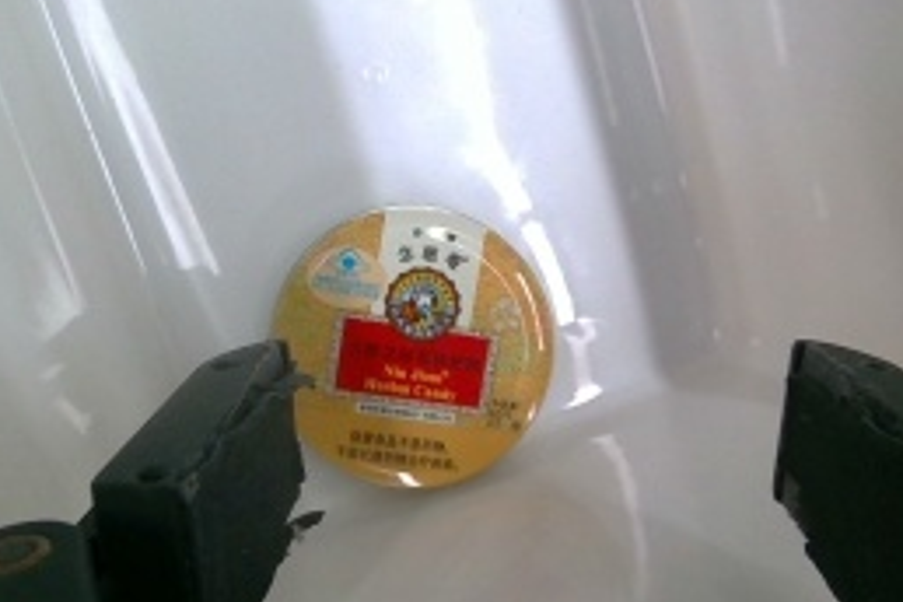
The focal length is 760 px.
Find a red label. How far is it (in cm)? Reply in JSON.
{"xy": [418, 344], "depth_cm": 18.6}
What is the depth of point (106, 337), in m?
0.198
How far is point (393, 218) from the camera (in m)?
0.181
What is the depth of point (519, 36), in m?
0.206
